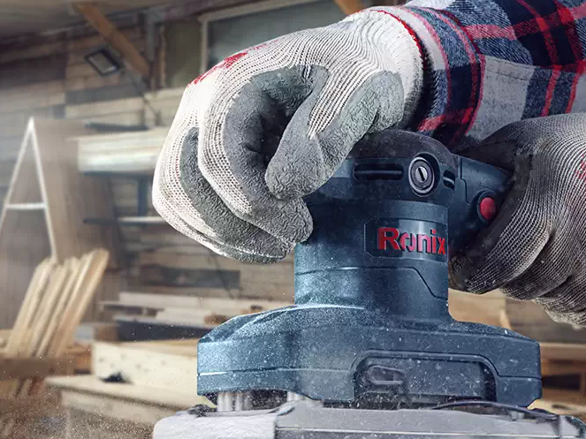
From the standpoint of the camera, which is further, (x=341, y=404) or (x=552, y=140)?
(x=552, y=140)

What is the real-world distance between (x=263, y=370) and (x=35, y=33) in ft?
20.4

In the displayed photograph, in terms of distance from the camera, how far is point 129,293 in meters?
5.21

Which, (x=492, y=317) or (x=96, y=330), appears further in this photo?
(x=96, y=330)

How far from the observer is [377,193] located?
776 mm

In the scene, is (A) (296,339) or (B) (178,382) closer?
(A) (296,339)

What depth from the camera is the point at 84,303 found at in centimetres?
438

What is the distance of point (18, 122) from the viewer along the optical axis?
6965 millimetres

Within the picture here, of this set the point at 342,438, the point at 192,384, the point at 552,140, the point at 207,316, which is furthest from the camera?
the point at 207,316

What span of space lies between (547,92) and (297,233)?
0.40m

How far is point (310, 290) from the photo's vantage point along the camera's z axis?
796 millimetres

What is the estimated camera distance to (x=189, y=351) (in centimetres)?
300

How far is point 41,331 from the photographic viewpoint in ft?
14.3

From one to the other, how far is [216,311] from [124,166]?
3.73 ft

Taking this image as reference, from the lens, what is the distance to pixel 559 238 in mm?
919

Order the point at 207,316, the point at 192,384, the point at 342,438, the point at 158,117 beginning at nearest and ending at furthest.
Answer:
the point at 342,438, the point at 192,384, the point at 207,316, the point at 158,117

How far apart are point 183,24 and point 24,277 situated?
6.18ft

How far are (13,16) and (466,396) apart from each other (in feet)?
18.8

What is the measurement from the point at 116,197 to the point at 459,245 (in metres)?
5.12

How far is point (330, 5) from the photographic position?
4624 mm

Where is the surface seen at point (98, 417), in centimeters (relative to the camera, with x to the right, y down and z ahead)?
(-62, 63, 314)

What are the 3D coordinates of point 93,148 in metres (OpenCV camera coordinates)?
(-1.07, -0.38, 5.26)

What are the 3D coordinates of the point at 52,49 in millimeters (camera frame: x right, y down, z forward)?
(-1573, -1116, 6421)
